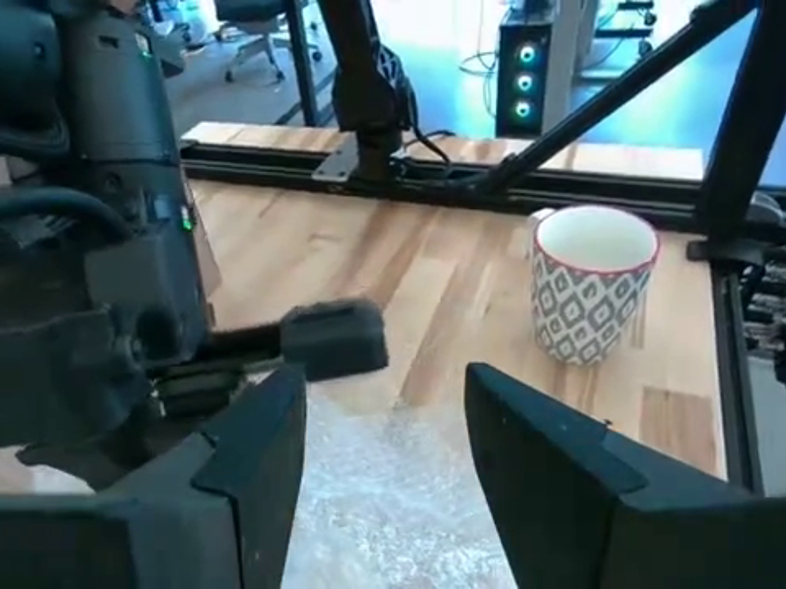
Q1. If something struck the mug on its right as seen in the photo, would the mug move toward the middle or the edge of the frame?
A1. the middle

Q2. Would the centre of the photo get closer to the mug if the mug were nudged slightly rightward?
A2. no

